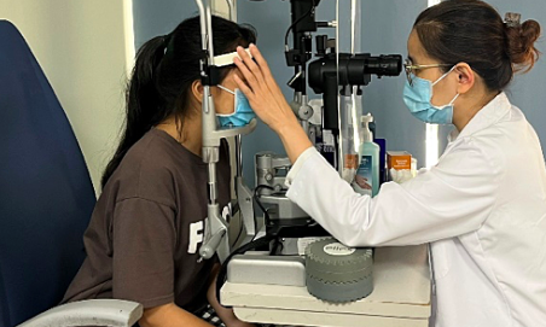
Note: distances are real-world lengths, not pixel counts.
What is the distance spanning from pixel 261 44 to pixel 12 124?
0.99 meters

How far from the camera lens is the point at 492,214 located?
1371 millimetres

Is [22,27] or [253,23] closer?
[22,27]

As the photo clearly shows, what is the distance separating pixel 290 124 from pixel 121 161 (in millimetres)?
328

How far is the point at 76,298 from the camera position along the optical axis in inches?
55.5

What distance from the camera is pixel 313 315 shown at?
1.27 metres

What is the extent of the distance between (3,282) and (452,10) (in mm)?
963

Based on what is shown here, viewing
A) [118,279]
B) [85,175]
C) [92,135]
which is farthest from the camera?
[92,135]

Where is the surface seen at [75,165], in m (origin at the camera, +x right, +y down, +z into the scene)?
(-0.42, 0.01, 1.61)

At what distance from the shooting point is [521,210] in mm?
1378

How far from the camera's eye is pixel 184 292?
59.8 inches

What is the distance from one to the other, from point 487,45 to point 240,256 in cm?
61

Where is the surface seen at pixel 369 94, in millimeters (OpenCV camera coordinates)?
(285, -204, 2238)

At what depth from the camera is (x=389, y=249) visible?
154cm

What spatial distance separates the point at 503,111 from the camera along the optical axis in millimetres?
1432

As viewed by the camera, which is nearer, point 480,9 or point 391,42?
point 480,9

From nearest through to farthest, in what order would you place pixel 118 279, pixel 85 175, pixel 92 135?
1. pixel 118 279
2. pixel 85 175
3. pixel 92 135

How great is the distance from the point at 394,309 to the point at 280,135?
15.1 inches

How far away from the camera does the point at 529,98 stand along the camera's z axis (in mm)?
2162

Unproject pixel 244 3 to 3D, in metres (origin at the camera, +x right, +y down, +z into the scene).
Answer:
(-0.08, -0.48, 2.24)

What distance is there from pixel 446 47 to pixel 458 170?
258 millimetres

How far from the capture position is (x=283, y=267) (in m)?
1.33

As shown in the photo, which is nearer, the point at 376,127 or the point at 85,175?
the point at 85,175
